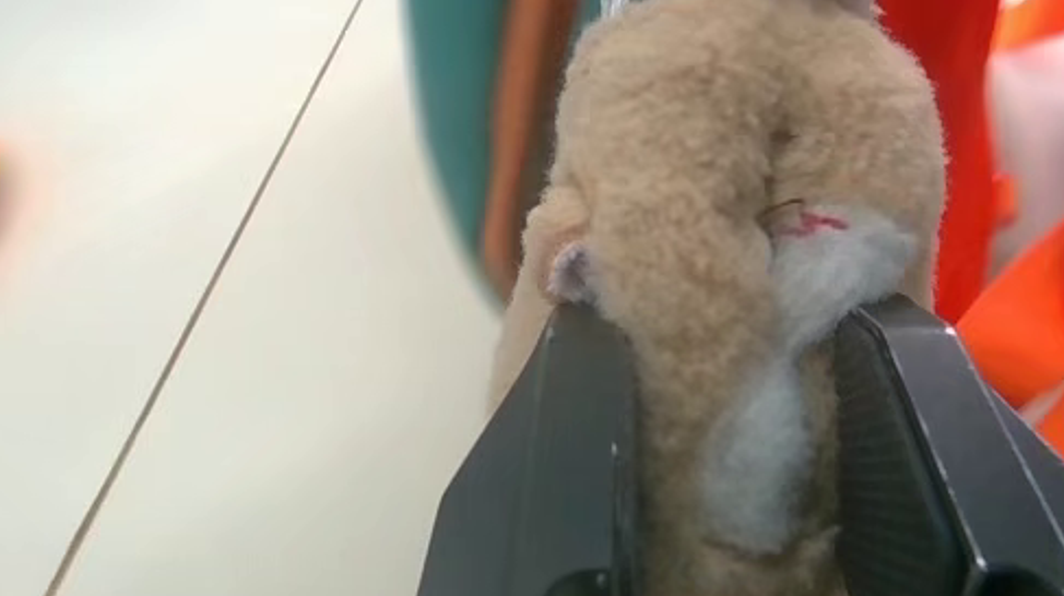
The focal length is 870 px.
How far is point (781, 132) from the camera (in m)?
0.09
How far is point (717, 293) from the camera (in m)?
0.08
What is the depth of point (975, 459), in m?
0.06
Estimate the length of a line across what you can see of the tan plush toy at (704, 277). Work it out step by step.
Actual size: about 3.3 cm
Edge pixels: (526, 232), (845, 314)
Size in the image = sqrt((845 - 526)^2 + (314 - 232)^2) = 329 px
